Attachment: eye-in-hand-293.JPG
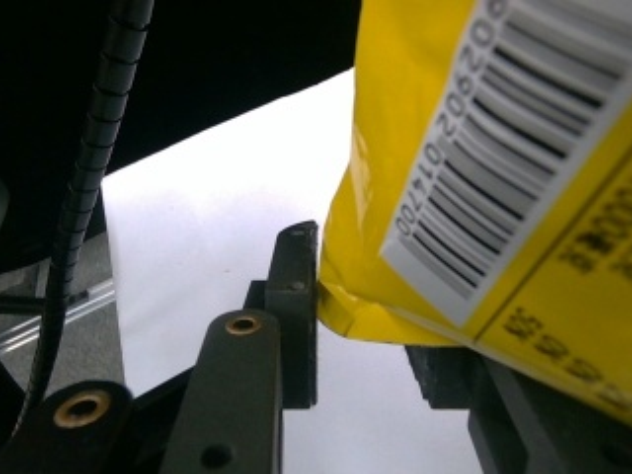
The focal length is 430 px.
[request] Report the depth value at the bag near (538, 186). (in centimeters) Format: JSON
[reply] {"answer_cm": 4.5}
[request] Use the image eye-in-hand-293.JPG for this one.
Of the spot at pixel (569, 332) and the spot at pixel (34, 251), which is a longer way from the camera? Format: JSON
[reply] {"answer": "spot at pixel (34, 251)"}
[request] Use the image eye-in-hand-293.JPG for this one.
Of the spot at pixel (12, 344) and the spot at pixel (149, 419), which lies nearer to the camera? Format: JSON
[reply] {"answer": "spot at pixel (149, 419)"}
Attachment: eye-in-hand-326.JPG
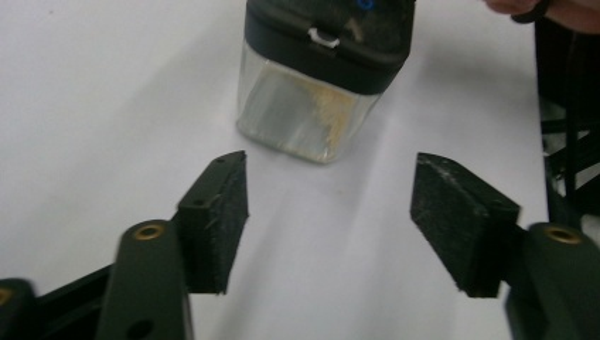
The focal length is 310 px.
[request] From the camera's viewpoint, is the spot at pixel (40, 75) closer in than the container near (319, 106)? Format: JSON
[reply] {"answer": false}
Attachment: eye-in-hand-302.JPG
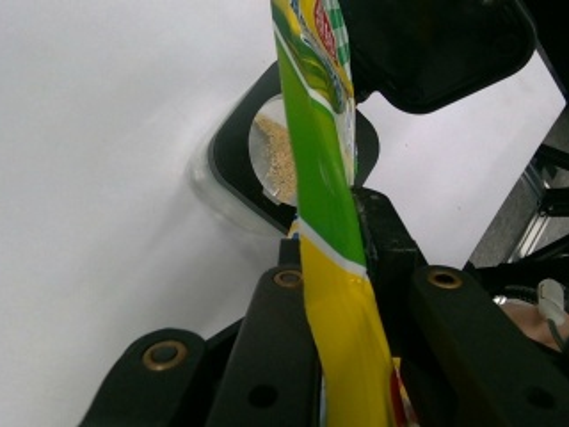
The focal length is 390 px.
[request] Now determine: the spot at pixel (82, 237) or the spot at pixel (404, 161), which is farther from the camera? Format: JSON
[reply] {"answer": "spot at pixel (404, 161)"}
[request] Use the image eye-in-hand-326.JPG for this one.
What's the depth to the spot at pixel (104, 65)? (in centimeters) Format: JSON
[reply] {"answer_cm": 19.3}
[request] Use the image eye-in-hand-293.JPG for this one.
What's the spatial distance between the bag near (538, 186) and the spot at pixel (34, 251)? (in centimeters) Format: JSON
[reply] {"answer_cm": 142.6}
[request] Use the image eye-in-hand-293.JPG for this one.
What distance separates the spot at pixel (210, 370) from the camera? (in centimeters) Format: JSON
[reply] {"answer_cm": 6.3}
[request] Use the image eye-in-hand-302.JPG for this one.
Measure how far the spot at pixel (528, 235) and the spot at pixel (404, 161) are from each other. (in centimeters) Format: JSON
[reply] {"answer_cm": 131.7}
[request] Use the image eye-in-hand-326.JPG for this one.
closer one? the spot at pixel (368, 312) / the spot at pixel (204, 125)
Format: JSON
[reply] {"answer": "spot at pixel (368, 312)"}
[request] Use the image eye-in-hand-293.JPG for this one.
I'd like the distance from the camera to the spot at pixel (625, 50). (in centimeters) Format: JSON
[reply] {"answer_cm": 3.6}
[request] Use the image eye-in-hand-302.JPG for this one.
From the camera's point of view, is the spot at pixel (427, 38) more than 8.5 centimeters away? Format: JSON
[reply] {"answer": true}
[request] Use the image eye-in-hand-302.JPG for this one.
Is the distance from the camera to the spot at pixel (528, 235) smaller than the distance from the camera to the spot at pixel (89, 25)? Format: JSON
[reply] {"answer": false}
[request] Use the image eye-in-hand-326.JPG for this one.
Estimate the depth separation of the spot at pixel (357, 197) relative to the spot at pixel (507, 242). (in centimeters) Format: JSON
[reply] {"answer_cm": 12.1}
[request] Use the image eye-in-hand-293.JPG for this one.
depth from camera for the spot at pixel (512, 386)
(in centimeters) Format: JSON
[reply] {"answer_cm": 6.1}
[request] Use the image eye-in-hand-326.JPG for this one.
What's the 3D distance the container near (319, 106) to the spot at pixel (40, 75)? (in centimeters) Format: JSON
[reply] {"answer_cm": 16.7}
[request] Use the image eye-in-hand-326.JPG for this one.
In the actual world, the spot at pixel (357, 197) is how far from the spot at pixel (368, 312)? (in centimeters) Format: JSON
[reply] {"answer_cm": 6.6}
